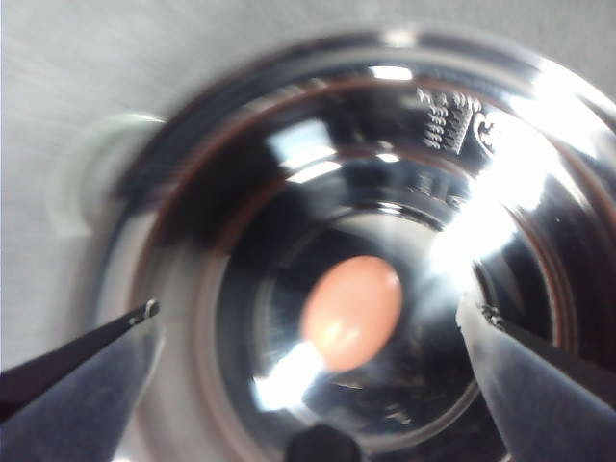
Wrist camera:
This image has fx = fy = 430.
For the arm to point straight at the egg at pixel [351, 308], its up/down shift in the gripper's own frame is 35 millimeters down.
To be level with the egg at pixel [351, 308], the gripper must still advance 60 millimeters.
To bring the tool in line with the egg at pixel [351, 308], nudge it right.
